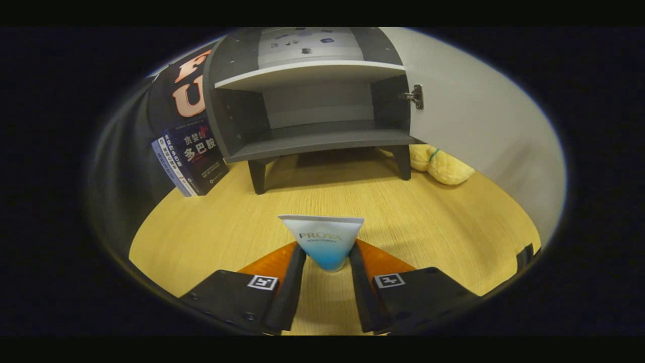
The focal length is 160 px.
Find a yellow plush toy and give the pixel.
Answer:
(443, 164)

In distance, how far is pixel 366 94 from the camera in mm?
338

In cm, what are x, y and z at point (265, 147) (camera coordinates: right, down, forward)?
(-9.2, -7.0, 23.2)

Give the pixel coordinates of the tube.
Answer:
[325, 242]

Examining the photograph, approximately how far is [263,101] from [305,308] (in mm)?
460

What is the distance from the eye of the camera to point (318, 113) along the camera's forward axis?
371 mm

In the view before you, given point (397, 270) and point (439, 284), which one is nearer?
point (439, 284)

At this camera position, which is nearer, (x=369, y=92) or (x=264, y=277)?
(x=264, y=277)

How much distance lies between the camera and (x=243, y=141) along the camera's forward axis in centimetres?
26.2

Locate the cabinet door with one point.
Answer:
(473, 126)

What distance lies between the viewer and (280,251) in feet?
0.405

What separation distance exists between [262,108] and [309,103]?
0.116 m

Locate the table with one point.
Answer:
[227,227]

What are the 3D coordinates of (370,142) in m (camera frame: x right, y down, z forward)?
(0.061, -0.073, 0.220)

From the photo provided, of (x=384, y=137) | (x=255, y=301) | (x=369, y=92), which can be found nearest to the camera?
(x=255, y=301)

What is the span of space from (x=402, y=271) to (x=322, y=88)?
0.413m

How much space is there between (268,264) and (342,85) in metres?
0.414

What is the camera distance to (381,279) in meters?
0.074

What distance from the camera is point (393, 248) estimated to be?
17.2cm

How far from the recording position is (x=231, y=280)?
0.220 feet

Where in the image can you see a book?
(191, 159)

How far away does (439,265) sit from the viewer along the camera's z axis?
0.460 feet
